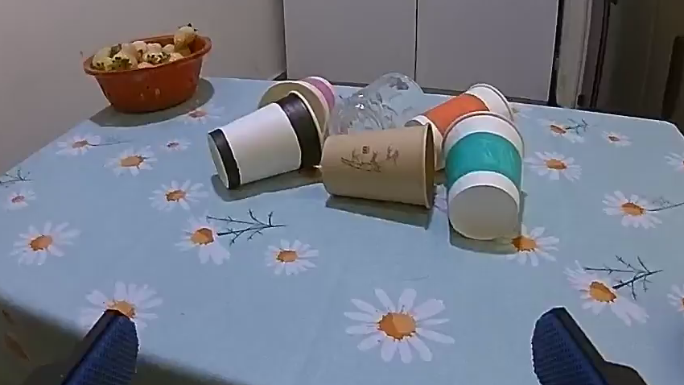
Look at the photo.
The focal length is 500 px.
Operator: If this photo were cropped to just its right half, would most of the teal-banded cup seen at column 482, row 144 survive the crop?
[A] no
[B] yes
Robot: B
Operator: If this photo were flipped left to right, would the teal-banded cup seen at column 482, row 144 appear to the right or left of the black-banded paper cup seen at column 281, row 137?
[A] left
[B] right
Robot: A
